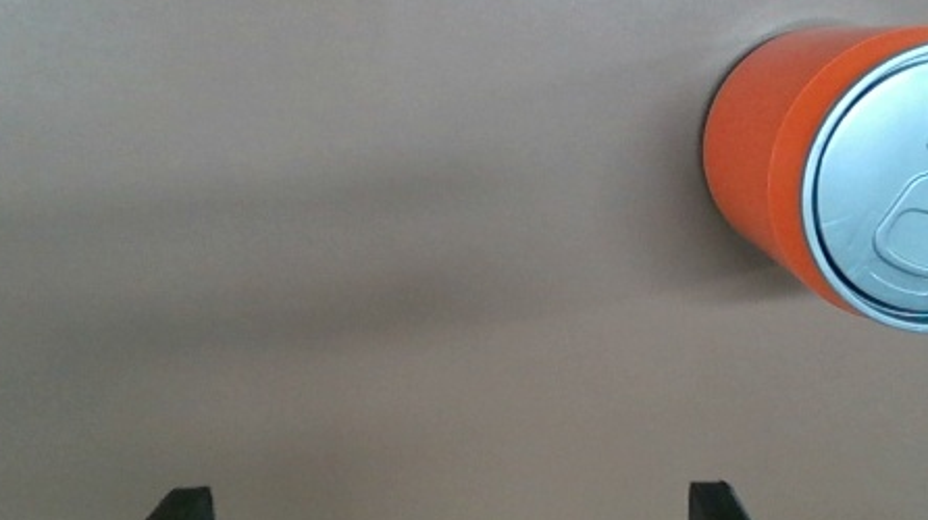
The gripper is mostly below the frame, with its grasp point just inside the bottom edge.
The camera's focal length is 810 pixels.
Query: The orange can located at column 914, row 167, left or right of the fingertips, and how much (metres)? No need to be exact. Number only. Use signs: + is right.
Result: +0.24
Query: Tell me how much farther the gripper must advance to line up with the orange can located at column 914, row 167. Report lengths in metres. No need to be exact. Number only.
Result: 0.28
